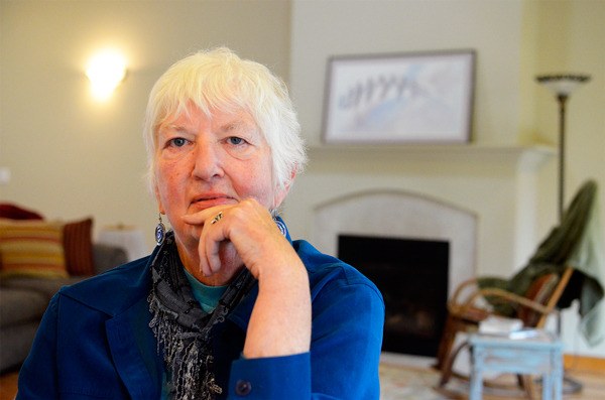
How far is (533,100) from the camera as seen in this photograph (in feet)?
18.4

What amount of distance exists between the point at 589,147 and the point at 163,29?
3.29 metres

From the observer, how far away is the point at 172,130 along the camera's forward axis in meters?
1.10

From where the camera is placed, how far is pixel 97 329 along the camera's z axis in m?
1.09

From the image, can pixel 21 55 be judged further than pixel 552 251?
Yes

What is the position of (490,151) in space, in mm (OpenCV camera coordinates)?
(1174, -302, 5227)

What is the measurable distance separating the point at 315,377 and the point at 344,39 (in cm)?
488

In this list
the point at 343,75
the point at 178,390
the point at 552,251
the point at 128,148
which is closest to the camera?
the point at 178,390

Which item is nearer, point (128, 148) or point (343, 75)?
point (343, 75)

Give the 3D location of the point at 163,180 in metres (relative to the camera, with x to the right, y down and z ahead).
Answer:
(-0.19, -0.03, 1.12)

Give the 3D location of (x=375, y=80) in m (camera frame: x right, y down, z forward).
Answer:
(0.48, -0.79, 5.48)

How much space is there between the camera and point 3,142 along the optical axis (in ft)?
23.6

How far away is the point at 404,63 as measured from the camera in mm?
5414

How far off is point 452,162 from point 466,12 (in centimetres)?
96

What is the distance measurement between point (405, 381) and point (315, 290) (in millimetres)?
3982

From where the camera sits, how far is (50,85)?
7004 mm

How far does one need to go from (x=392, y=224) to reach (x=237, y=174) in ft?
14.8

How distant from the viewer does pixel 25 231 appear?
16.8 feet

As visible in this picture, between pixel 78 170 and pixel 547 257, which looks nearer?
pixel 547 257

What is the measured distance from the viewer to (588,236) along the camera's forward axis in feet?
15.1

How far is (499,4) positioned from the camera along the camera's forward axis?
525cm

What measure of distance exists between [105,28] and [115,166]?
112 centimetres

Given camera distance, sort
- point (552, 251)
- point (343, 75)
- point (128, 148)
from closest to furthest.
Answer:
point (552, 251) < point (343, 75) < point (128, 148)
